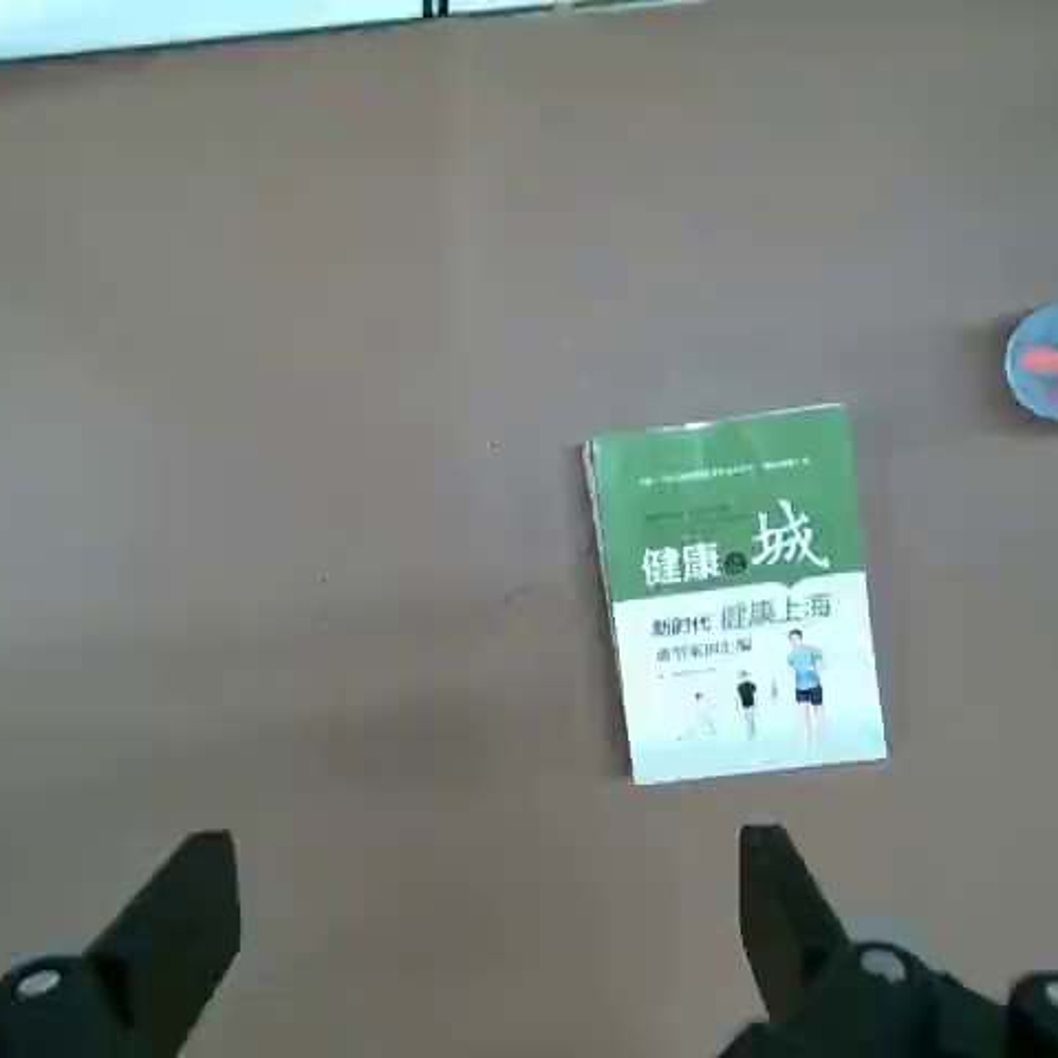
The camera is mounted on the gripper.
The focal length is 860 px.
- 81 millimetres wide hole, the book at 728,530 pass or not
- No.
